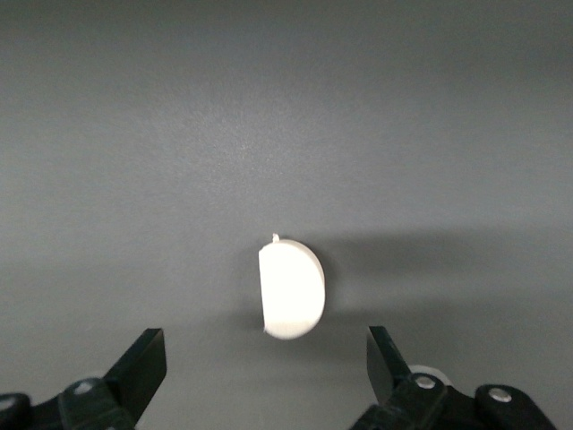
Between the point at (x=114, y=392) and the point at (x=299, y=113), which is further from where the shot was taken?
Answer:
the point at (x=299, y=113)
Quick one: the point at (x=147, y=333) or the point at (x=13, y=103), which is farther out from the camera?
Answer:
the point at (x=13, y=103)
Compute the depth of the point at (x=29, y=108) in camera coordinates. [centimetres]
Answer:
26.9 cm
